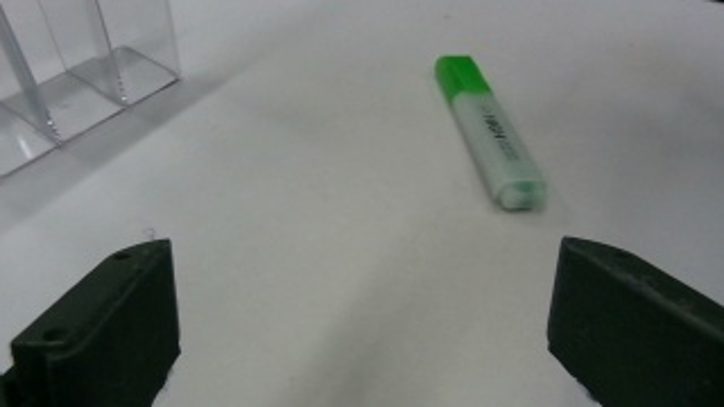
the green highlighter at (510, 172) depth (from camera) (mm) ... 231
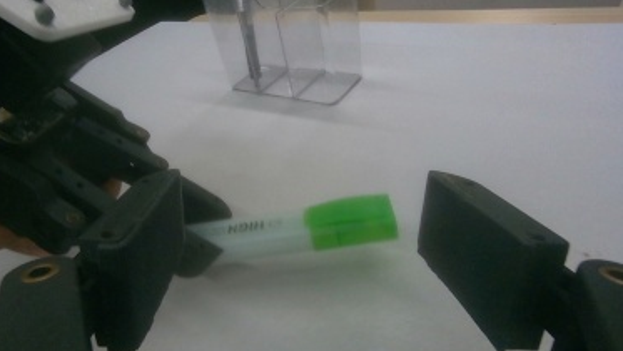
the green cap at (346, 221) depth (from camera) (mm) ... 173
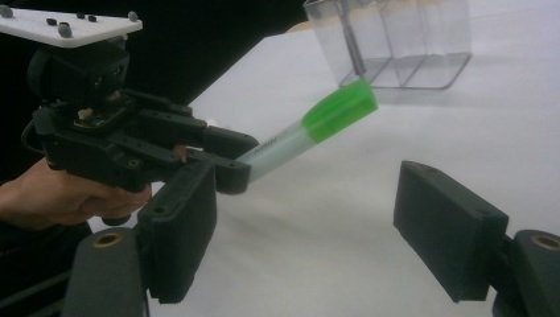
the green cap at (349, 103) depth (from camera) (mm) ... 159
